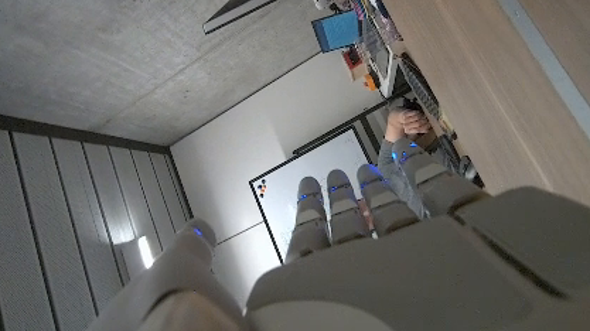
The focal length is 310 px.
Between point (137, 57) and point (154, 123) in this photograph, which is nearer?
point (137, 57)

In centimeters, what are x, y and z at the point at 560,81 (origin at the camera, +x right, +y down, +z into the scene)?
(17.9, -5.3, 23.1)

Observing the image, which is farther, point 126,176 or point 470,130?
point 126,176

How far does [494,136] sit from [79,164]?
198.8 centimetres

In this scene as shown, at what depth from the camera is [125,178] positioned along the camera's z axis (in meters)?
2.009

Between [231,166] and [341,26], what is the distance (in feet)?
4.664

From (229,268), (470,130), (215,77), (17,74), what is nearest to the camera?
(470,130)

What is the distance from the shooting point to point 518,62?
0.265m

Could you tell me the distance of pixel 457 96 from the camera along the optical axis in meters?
0.415

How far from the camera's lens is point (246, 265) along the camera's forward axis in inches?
97.89

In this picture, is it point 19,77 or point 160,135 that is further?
point 160,135

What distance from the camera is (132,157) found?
7.041 ft

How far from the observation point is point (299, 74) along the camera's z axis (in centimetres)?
245.6

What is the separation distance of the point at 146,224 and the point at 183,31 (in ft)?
4.008

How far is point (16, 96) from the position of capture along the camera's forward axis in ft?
4.283

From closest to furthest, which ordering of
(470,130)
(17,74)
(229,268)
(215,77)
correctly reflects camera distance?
(470,130), (17,74), (215,77), (229,268)

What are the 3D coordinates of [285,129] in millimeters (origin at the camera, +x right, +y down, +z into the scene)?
(-91, -264, 2474)

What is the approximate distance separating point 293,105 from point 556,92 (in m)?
2.267

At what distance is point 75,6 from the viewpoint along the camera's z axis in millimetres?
1073

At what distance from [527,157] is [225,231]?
2.414m

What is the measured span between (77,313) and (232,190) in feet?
4.384

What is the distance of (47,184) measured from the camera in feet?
4.884

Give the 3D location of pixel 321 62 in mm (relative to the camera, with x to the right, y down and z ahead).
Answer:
(193, -725, 2423)
